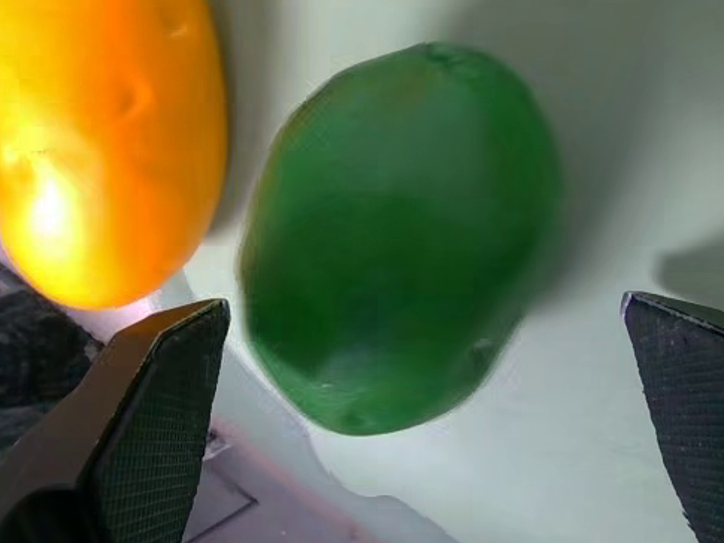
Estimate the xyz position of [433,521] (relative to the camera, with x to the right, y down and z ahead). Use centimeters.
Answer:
(2.0, 7.1, 16.5)

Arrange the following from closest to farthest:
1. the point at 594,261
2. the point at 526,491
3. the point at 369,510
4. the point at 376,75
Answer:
the point at 376,75 < the point at 594,261 < the point at 526,491 < the point at 369,510

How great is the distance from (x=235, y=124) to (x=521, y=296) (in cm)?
10.2

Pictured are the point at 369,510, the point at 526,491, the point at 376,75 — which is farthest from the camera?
the point at 369,510

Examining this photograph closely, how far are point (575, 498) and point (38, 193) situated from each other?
0.14 meters

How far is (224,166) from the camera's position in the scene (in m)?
0.16

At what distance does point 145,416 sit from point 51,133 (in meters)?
0.09

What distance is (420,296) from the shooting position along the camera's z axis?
84 mm

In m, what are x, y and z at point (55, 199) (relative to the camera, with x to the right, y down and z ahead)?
(-0.071, -0.017, 0.136)

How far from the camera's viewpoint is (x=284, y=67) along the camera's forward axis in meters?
0.15

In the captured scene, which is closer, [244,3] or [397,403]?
[397,403]

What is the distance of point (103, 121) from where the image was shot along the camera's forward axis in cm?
12.9

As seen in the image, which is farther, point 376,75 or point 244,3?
point 244,3

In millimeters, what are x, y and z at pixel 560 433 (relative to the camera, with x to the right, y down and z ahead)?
(44, 36, 128)

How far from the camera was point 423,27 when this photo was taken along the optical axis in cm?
12.3

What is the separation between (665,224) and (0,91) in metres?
0.14

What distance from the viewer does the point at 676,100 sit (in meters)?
0.10

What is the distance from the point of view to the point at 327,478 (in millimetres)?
191

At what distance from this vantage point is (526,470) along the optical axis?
0.454ft

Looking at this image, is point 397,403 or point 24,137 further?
point 24,137

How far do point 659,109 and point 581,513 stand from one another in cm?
8.9

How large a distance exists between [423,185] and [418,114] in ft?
0.04

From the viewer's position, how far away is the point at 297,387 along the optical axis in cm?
9.5
